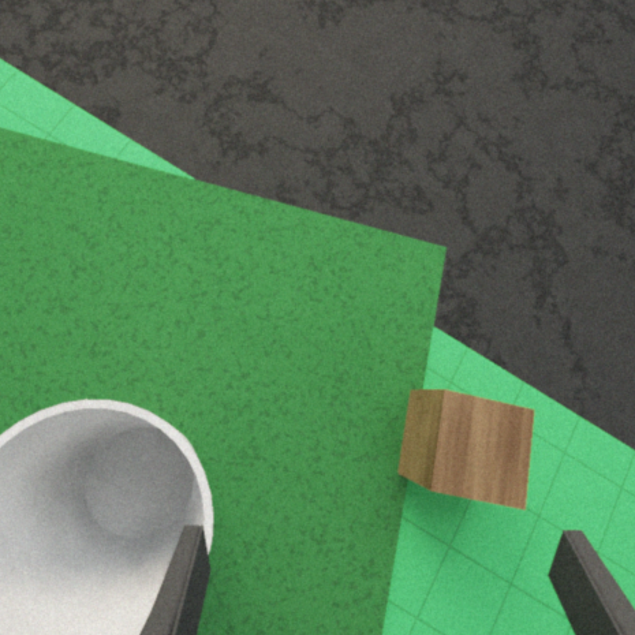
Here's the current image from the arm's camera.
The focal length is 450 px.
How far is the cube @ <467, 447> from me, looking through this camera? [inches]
9.1 inches.
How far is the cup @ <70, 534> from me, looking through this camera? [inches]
8.5 inches.
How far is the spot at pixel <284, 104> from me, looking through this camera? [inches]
47.3 inches.
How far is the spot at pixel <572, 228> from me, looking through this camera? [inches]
50.2 inches.
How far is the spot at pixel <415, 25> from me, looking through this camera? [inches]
51.4 inches.
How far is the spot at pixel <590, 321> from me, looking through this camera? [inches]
48.7 inches.
